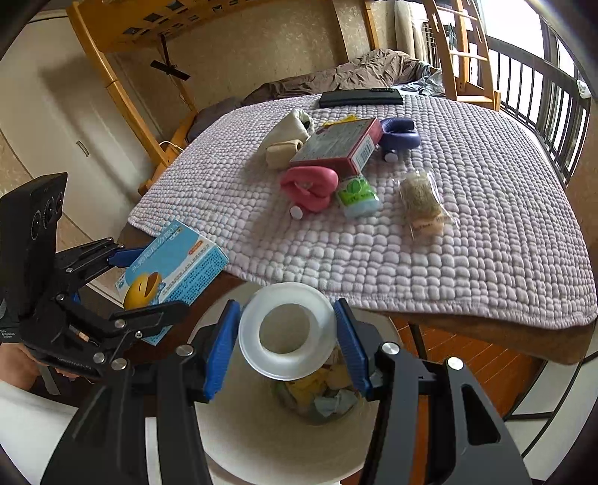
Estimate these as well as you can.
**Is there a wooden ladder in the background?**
Yes, at the upper right.

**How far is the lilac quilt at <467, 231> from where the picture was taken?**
16.7 cm

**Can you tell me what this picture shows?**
A gripper with blue-tipped jaws holds a white ring-shaped roll above a bin, in front of a quilt-covered surface scattered with small household items.

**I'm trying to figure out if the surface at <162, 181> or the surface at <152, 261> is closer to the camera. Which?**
the surface at <152, 261>

